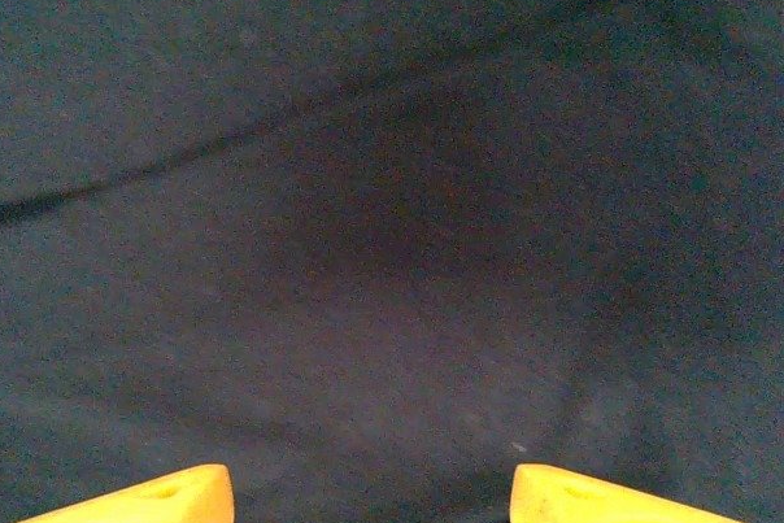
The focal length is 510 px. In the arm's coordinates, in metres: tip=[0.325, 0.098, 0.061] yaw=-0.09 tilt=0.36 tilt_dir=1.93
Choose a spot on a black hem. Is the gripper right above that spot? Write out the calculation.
Black hem: at (369, 371)
Where the gripper would land: (399, 401)
Gap right in the picture ≈ -0.009 m
Gap up in the picture ≈ 0.008 m
Picture right, in the arm's axes = (cos(yaw), sin(yaw)) = (cos(-0.09), sin(-0.09)) = (0.996, -0.090)
Picture up, in the arm's axes = (-sin(yaw), cos(yaw)) = (0.090, 0.996)
Move = gap right · picture right + gap up · picture up = -0.009 · (0.996, -0.090) + 0.008 · (0.090, 0.996) = (-0.008, 0.009) m
Goal = tip + move = (0.325, 0.098) + (-0.008, 0.009) = (0.317, 0.107) m
Distance to move = √((-0.008)² + 0.009²) = 0.012 m
Lined up (within 0.02 m)? 0.012 < 0.02, so yes
